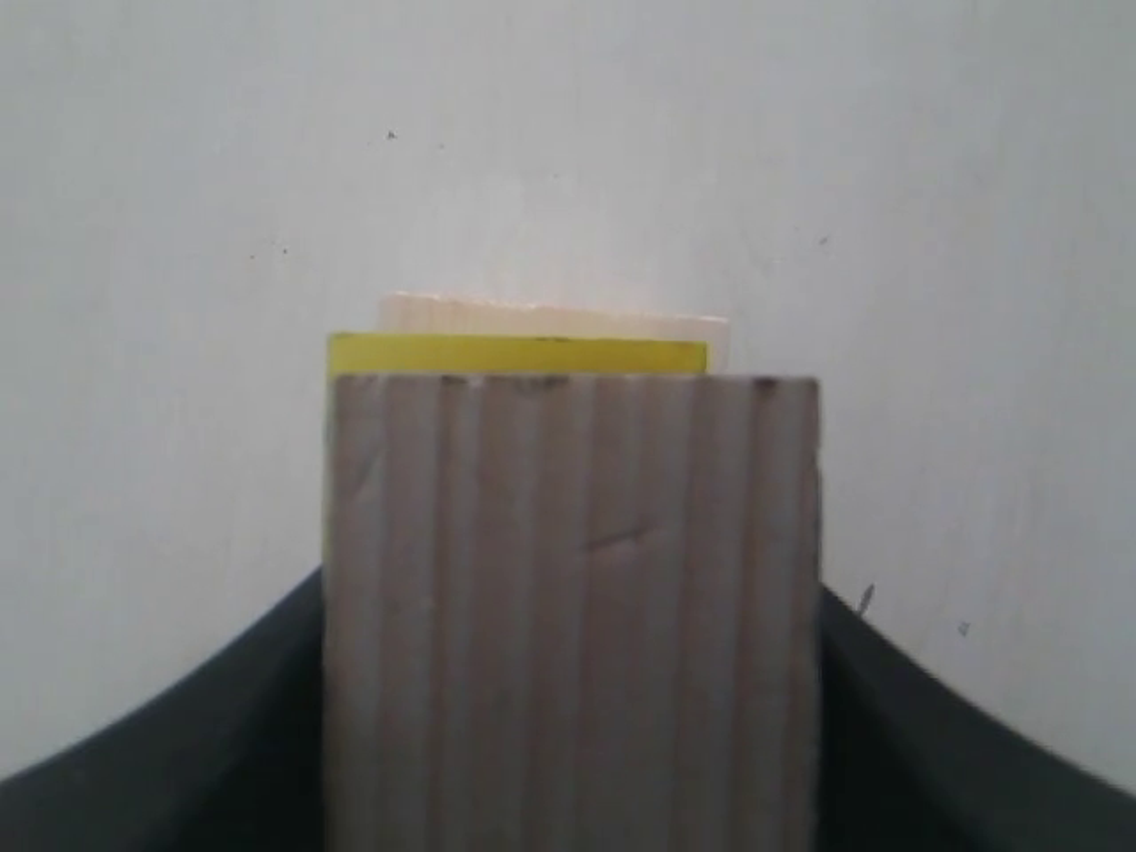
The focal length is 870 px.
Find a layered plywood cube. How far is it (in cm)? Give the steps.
Pixel: (574, 584)
Endpoints: (327, 613), (813, 613)
Size in the image = 813 - 327 = 486 px
Real size ~ 4.9 cm
Depth = focal length * real size / size in the image = 870 * 4.9 / 486 = 8.8 cm
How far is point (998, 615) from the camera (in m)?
0.278
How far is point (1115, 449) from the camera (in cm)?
27.9
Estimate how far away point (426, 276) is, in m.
0.273
